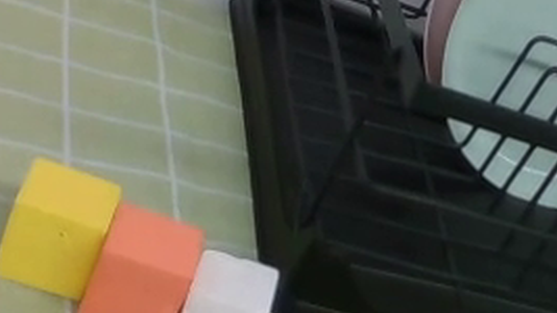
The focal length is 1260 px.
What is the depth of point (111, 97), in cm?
63.3
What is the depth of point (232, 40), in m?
0.738
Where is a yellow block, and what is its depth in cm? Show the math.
Location: (63, 209)
Endpoints: (36, 286), (77, 172)
Apparent size = sqrt((77 - 36)^2 + (286 - 172)^2) = 121 px
Physical size ≈ 4.8 cm
Distance from the camera = focal length * physical size / apparent size = 1260 * 4.8 / 121 = 50.0 cm
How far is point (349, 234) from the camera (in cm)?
59.8
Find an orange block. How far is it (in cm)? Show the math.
Location: (142, 276)
Endpoints: (99, 259), (187, 292)
Apparent size = sqrt((187 - 99)^2 + (292 - 259)^2) = 94 px
Physical size ≈ 3.5 cm
Distance from the camera = focal length * physical size / apparent size = 1260 * 3.5 / 94 = 46.9 cm
